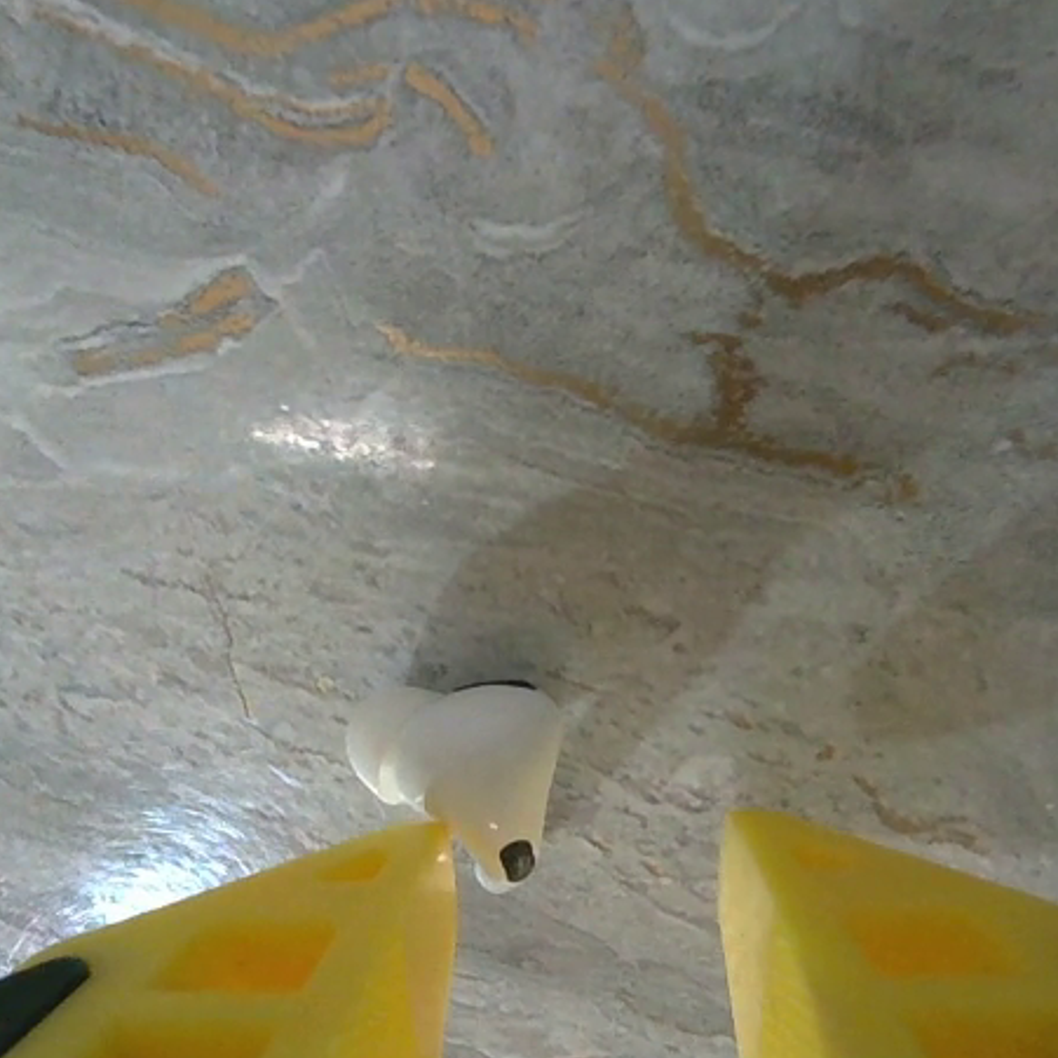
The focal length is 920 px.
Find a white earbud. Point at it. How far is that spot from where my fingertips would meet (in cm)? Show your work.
Where the fingertips would meet: at (588, 858), depth ≈ 9.4 cm
White earbud: at (468, 756), depth ≈ 9.4 cm
Ahead = object depth − fingertip depth = 9.4 − 9.4 = 0.0 cm
Right of the fingertips ≈ -1.2 cm
Down from the fingertips ≈ -1.1 cm
Straight-line distance = √(ahead² + right² + down²) = √(0.0² + (-1.2)² + (-1.1)²) = 1.6 cm
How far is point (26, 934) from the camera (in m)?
0.15
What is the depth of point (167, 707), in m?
0.11
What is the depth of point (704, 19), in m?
0.06
